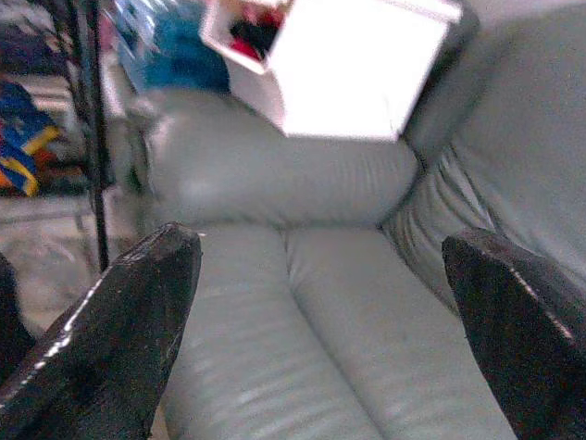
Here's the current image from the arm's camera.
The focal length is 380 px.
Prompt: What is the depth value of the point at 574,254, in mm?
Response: Close to 549 mm.

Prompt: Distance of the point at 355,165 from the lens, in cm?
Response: About 75.7 cm.

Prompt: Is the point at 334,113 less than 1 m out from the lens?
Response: yep

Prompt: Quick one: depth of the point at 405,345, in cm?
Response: Close to 55.3 cm.

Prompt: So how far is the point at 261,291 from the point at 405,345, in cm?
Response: Just about 22.7 cm.

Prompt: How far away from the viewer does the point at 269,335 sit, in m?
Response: 0.506 m from the camera.

